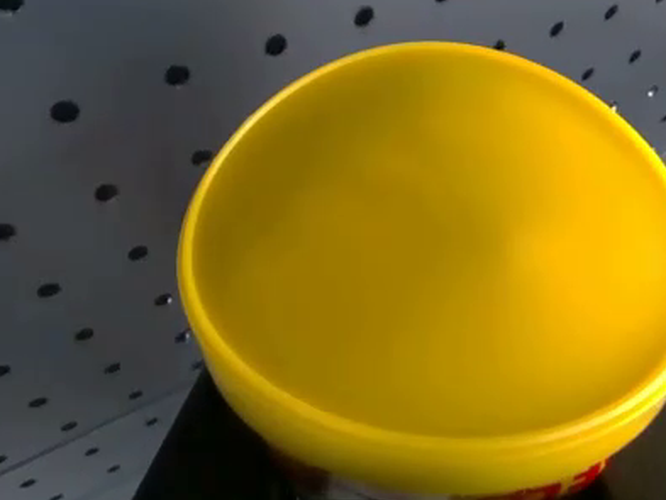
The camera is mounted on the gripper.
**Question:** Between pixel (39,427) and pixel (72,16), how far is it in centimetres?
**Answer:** 16.6cm

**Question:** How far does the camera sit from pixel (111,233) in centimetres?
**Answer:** 18.5cm

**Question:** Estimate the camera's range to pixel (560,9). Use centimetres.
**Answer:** 20.7cm

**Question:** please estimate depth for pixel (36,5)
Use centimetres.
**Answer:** 13.3cm

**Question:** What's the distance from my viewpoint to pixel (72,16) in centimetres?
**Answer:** 13.8cm

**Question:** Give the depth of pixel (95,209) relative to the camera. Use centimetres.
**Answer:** 17.7cm

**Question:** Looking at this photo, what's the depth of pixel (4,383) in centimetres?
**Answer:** 20.6cm

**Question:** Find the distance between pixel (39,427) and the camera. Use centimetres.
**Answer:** 22.9cm

